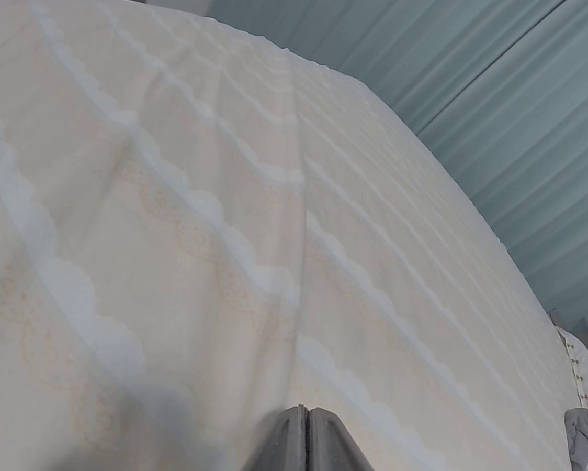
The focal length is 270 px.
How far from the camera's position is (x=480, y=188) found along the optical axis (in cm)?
118.8

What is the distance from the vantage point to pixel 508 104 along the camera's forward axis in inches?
39.72

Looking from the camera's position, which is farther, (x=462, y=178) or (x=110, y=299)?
(x=462, y=178)

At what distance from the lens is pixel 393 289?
0.689 feet

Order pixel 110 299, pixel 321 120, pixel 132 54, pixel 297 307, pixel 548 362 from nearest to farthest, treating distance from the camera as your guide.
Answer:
pixel 110 299, pixel 297 307, pixel 132 54, pixel 321 120, pixel 548 362

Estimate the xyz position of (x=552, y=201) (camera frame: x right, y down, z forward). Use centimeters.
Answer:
(127.1, -21.9, 102.0)

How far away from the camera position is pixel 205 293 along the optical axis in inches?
4.57

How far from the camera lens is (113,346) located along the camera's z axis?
82 millimetres

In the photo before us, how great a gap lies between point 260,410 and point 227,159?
0.156 metres

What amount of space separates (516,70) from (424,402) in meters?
1.521

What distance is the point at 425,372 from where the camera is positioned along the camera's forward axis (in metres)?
0.170

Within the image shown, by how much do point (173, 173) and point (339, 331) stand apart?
0.132 meters

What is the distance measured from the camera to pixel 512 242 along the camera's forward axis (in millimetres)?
1177

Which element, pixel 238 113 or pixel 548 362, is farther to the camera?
pixel 548 362

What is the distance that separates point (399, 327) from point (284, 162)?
15.7cm

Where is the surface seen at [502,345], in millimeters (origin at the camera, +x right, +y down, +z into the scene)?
(301, 149, 304)

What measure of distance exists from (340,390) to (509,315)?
19.23 inches

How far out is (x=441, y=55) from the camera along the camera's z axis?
1.097 meters

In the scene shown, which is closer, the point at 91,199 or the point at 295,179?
the point at 91,199

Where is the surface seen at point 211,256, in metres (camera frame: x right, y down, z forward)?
(-0.040, 0.010, 0.129)

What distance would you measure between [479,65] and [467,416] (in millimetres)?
1481

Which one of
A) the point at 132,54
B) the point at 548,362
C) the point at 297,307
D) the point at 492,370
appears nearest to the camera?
the point at 297,307

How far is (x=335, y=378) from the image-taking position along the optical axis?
0.418 feet
